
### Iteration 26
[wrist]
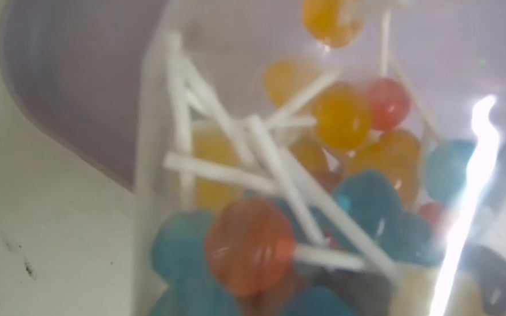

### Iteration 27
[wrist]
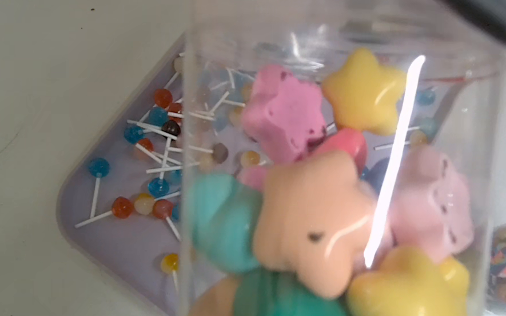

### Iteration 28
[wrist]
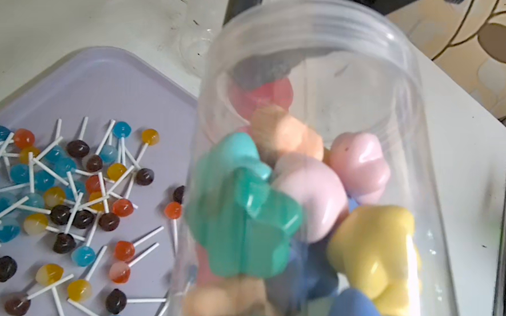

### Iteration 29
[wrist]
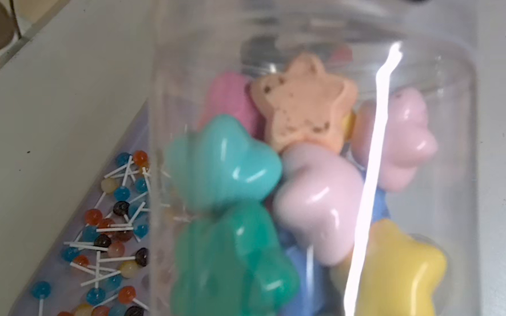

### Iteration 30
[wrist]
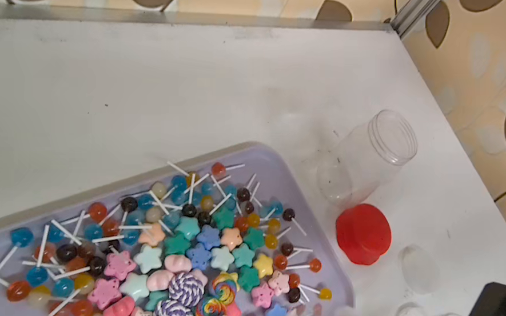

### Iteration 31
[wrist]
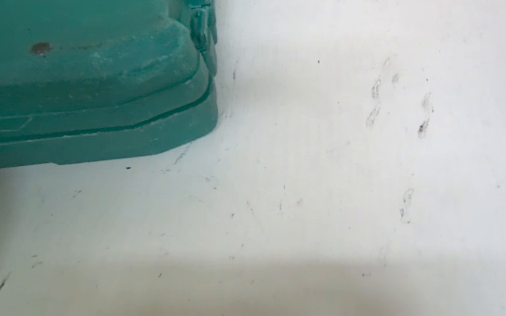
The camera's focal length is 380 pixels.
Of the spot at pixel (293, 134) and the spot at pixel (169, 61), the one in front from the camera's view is the spot at pixel (169, 61).
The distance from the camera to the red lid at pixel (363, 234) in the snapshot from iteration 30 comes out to 46 cm.
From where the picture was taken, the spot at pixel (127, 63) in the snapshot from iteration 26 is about 19 cm away.
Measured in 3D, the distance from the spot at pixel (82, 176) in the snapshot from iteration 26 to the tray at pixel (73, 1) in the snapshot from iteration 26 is 7 cm.
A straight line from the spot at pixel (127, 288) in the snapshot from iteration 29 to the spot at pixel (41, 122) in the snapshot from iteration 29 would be 21 cm long.
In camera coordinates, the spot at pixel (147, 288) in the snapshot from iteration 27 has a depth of 29 cm.
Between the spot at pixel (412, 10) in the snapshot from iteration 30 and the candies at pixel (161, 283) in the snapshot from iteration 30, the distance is 71 cm.
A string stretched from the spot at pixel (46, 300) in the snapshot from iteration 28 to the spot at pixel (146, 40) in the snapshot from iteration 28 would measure 26 cm.
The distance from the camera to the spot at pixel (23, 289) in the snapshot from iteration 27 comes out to 31 cm.
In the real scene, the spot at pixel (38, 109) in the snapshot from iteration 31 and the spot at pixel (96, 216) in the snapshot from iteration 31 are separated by 5 cm, point to point.
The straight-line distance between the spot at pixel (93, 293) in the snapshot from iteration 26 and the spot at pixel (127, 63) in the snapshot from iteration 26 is 11 cm.
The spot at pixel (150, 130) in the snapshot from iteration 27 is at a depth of 33 cm.
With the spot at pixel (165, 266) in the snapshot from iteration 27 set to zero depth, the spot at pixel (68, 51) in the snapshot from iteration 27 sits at 8 cm.
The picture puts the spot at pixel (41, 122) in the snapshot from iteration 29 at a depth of 47 cm.
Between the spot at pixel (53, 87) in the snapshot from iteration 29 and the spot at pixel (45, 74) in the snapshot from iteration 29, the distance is 2 cm.
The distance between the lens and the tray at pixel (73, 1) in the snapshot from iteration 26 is 19 cm.
